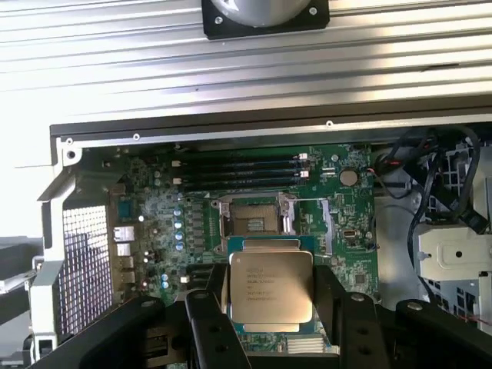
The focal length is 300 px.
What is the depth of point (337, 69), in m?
0.383
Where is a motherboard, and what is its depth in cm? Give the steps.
Pixel: (272, 213)
Edge pixels: (117, 250), (376, 248)
Size in the image = sqrt((376 - 117)**2 + (250 - 248)**2) = 259 px
True size ~ 29.5 cm
Distance from the camera = focal length * true size / size in the image = 300 * 29.5 / 259 = 34.2 cm
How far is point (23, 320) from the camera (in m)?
0.382
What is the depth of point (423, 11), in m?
0.374
